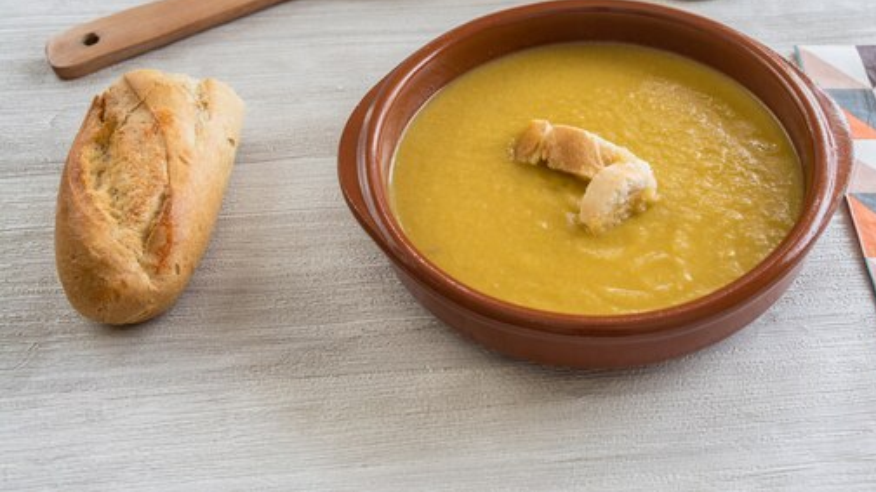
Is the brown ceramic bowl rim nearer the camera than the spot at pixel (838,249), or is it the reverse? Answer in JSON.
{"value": "brown ceramic bowl rim"}
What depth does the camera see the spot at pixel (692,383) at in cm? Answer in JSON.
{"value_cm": 52.5}
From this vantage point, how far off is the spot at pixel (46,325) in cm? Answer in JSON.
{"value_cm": 54.8}
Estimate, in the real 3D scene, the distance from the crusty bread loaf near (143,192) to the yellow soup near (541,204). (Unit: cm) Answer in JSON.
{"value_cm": 13.6}
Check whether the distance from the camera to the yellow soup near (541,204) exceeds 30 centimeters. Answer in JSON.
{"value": true}
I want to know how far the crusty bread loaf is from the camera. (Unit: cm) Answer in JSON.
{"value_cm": 55.1}
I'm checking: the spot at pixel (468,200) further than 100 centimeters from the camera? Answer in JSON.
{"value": false}
